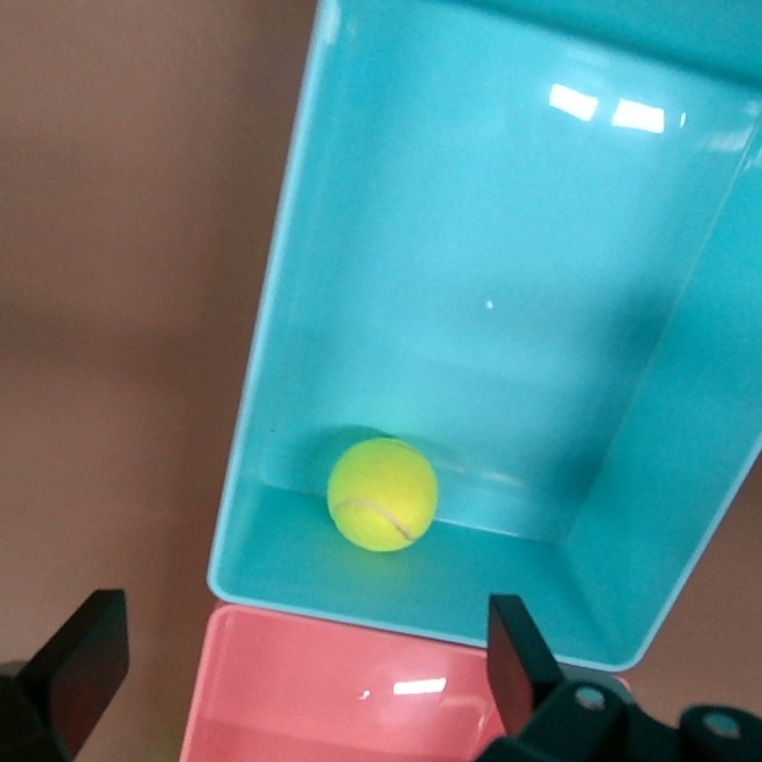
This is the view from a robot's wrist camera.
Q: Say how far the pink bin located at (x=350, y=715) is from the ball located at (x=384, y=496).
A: 24.7cm
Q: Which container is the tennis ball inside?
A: The blue bin
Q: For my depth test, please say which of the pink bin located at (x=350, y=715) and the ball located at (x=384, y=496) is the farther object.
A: the pink bin
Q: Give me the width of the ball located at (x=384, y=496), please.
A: 6.4cm
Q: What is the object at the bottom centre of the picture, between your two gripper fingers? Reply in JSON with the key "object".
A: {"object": "pink bin"}
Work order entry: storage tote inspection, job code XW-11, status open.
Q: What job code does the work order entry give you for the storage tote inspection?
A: The job code for the storage tote inspection is XW-11.
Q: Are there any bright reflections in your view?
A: Yes, bright white reflections of light show on the shiny plastic surfaces.
